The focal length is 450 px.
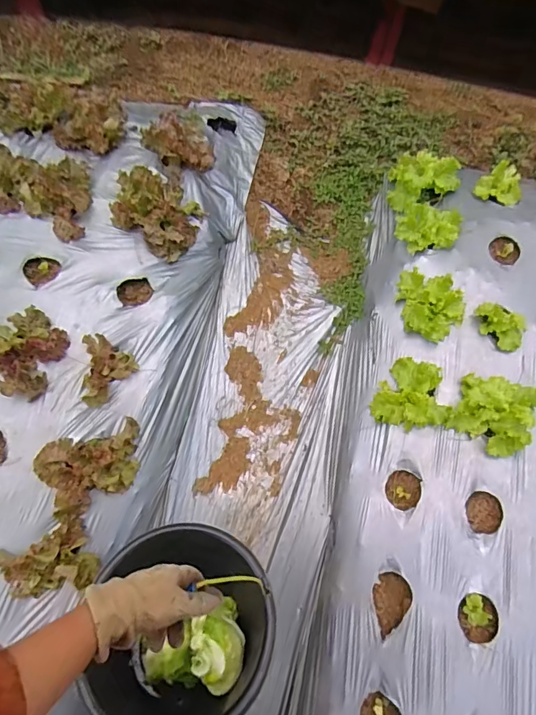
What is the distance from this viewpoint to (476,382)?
36.76 inches

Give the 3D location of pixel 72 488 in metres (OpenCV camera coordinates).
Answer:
(-0.382, 0.255, 0.885)

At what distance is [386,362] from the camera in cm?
104.1

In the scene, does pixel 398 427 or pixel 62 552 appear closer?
pixel 62 552

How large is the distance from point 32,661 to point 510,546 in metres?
0.835

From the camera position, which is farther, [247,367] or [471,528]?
[247,367]

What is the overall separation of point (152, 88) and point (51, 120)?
1.171 feet

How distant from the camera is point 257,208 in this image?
4.062 feet

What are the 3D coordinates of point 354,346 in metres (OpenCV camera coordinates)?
(0.211, -0.026, 1.102)

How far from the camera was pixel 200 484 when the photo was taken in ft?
3.474

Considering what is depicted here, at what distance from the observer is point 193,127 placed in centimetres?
115.0

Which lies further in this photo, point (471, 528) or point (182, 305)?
point (182, 305)

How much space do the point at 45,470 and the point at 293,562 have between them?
1.818 ft

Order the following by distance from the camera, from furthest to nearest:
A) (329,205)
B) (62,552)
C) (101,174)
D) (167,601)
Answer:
(329,205)
(101,174)
(62,552)
(167,601)

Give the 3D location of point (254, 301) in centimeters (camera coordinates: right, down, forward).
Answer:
(-3.5, -14.5, 118.4)

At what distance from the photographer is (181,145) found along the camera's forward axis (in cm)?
111.9

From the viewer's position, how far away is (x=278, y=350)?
1.149 m

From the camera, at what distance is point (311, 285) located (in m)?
1.205

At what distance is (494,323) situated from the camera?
0.965m

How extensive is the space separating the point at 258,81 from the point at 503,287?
0.934 metres

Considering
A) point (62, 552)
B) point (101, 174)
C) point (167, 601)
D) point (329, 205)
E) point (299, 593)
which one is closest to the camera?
point (167, 601)

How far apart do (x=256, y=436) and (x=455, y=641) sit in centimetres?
56.5

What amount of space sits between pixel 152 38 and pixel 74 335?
100.8 centimetres
